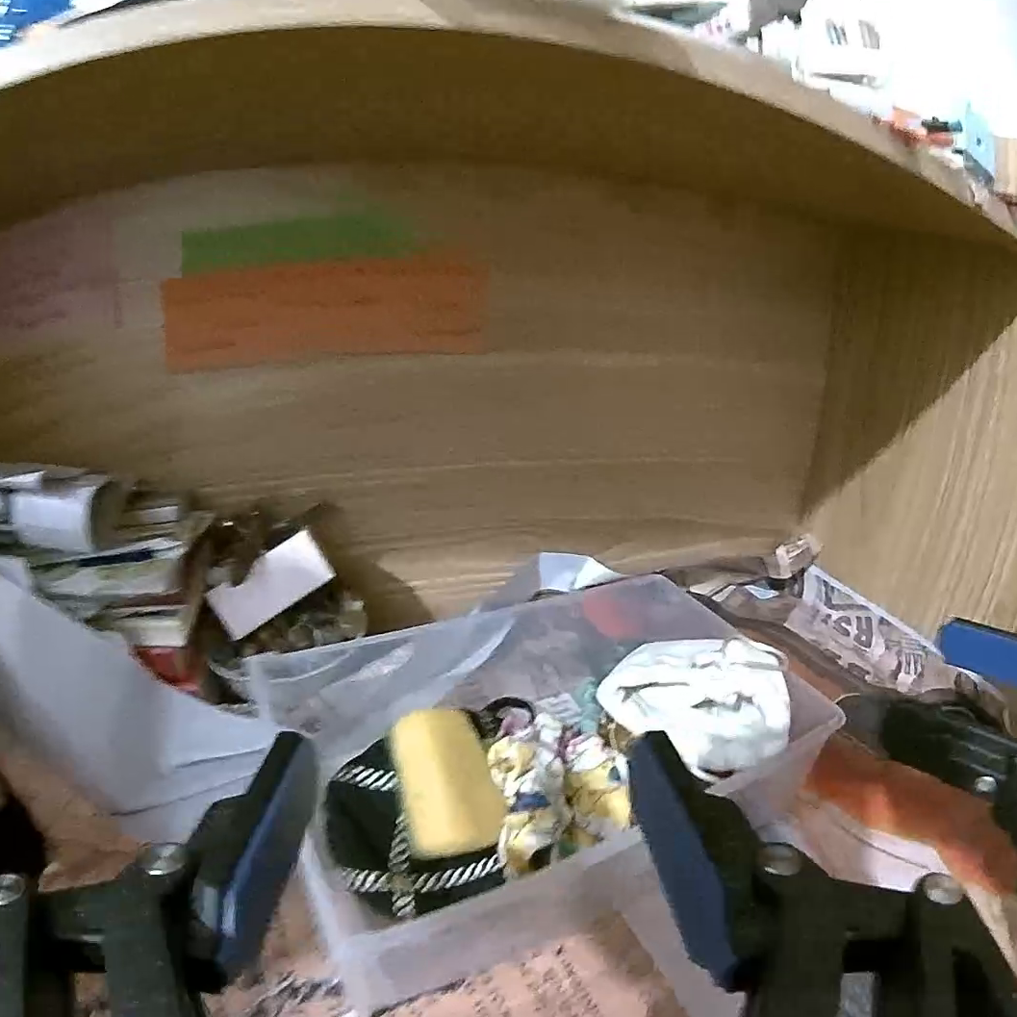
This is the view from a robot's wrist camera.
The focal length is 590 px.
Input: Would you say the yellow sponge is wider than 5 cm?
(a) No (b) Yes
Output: (a)
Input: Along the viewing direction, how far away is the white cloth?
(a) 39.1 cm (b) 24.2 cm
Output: (b)
